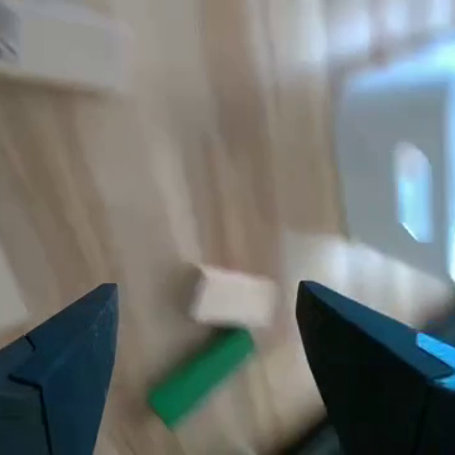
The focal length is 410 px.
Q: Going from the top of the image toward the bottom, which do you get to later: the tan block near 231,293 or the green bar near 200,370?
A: the green bar
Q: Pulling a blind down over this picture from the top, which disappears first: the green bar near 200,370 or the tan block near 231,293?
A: the tan block
